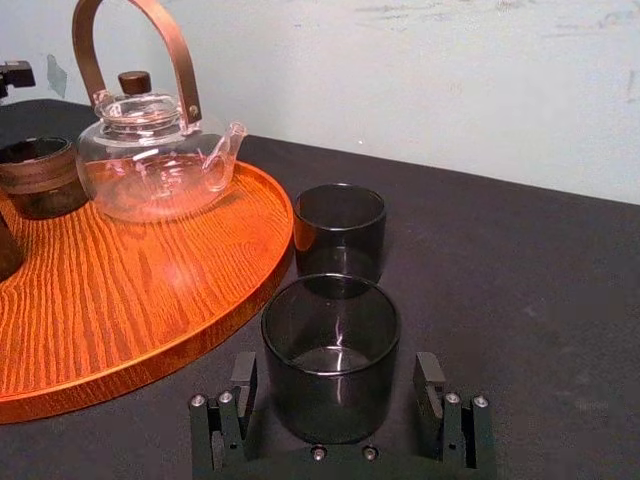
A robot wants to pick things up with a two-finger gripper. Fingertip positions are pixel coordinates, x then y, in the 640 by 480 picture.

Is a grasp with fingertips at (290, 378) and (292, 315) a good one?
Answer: No

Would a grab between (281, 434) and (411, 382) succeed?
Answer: Yes

